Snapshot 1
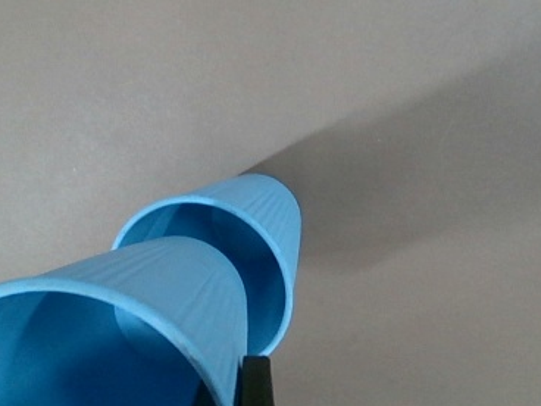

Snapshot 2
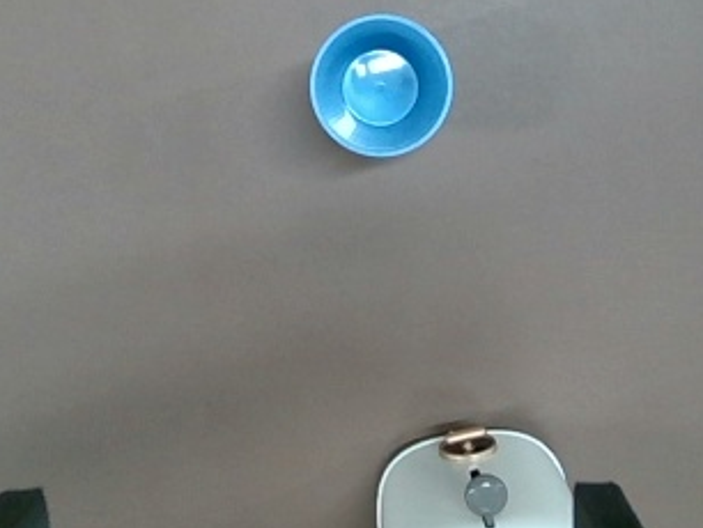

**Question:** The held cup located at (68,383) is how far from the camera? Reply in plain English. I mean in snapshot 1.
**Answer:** It's 19.5 centimeters away.

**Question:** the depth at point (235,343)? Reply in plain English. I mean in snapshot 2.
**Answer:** That's 65.2 centimeters.

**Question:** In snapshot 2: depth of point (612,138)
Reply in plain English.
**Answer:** Estimated at 61.5 centimeters.

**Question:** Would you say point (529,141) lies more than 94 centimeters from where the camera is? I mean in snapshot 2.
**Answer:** no

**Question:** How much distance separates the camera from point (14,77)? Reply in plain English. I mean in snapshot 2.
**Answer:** 62.1 centimeters.

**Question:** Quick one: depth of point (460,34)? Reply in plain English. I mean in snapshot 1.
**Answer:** 28.8 centimeters or so.

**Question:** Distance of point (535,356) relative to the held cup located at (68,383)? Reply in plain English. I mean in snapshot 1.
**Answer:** Somewhere around 25.8 centimeters.

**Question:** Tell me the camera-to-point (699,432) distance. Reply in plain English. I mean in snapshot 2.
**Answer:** Estimated at 64.7 centimeters.

